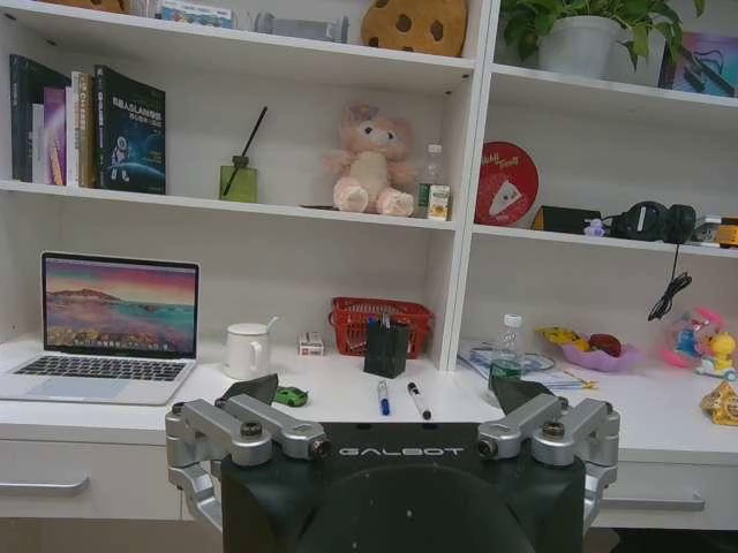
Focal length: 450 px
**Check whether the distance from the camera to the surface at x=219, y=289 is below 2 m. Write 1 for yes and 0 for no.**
1

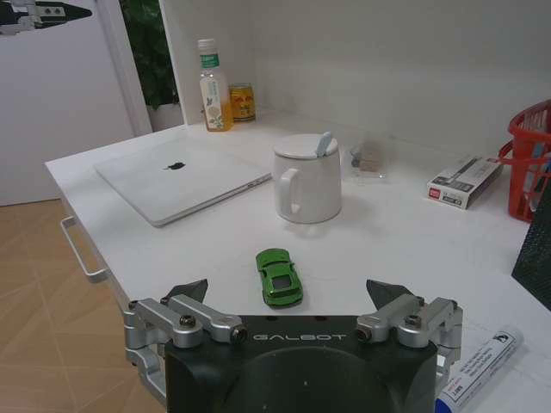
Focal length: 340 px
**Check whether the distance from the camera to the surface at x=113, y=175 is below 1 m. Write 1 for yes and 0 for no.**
1

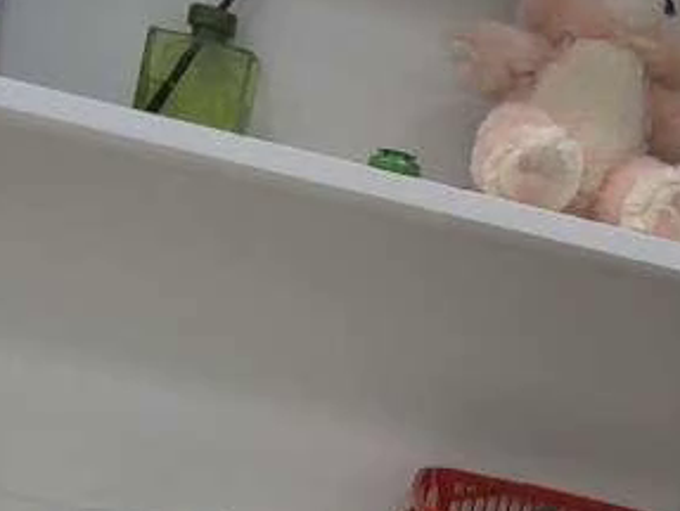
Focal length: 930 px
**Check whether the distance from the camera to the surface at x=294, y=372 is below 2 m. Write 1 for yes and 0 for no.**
1

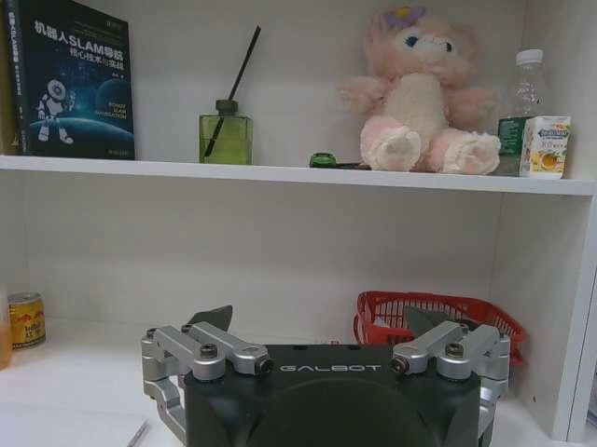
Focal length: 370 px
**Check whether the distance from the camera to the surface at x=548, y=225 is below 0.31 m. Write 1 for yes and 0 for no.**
0

